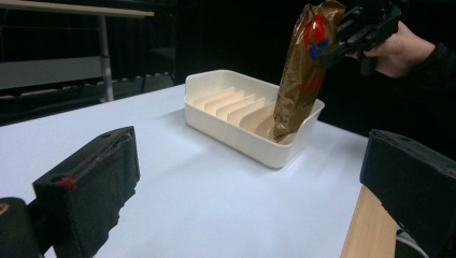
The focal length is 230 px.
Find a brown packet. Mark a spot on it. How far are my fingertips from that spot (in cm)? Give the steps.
Where the fingertips would meet: pixel (248, 144), depth ≈ 11.4 cm
Brown packet: pixel (314, 34), depth ≈ 30.2 cm
Ahead = object depth − fingertip depth = 30.2 − 11.4 = 18.8 cm
Right of the fingertips ≈ 10.3 cm
Down from the fingertips ≈ -13.0 cm
Straight-line distance = √(ahead² + right² + down²) = √(18.8² + 10.3² + (-13.0)²) = 25.1 cm
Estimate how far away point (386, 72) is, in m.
0.407
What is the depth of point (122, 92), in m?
2.114
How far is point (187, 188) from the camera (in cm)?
31.1
